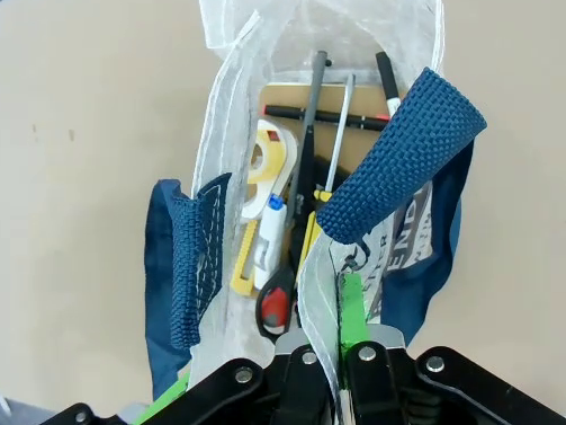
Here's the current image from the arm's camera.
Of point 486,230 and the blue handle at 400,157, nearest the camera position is the blue handle at 400,157.
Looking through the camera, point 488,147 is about 271 mm away.
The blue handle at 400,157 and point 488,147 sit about 215 mm from each other.
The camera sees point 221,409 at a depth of 85 mm.
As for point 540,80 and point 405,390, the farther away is point 540,80.
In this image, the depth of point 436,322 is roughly 316 mm.
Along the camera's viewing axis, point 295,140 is 282 mm out.
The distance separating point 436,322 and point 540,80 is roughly 213 mm.
